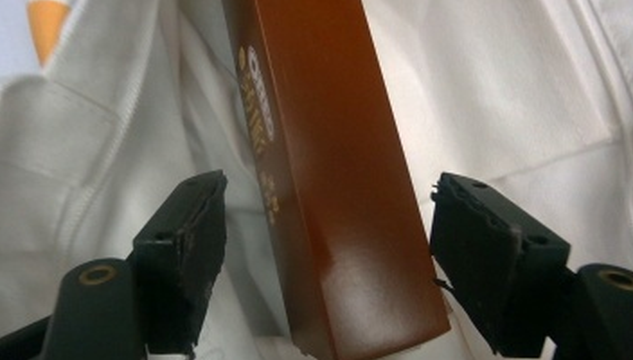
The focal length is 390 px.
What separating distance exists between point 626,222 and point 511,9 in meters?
0.113

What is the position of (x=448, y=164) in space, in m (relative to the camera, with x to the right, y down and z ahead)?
(0.073, -0.008, 0.224)

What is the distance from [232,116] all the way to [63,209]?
97mm

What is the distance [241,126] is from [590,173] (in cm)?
17.0

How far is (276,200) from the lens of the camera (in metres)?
0.163

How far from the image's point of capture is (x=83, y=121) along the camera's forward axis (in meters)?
0.106

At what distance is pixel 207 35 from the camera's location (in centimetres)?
19.8

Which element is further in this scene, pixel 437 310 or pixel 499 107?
pixel 499 107

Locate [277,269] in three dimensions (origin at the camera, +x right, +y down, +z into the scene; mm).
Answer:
(-18, 41, 179)

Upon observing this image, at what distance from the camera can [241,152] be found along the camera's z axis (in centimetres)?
18.9

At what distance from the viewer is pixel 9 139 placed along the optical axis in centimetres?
8.6

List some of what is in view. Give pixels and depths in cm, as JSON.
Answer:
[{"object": "box", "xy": [333, 164], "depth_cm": 14.6}]

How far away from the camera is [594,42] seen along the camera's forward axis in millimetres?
187

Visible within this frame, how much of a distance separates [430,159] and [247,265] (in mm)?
116

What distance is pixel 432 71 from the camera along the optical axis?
0.718ft

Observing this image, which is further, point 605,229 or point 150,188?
point 605,229

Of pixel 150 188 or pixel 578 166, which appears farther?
pixel 578 166

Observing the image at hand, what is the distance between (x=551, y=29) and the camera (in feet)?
0.627
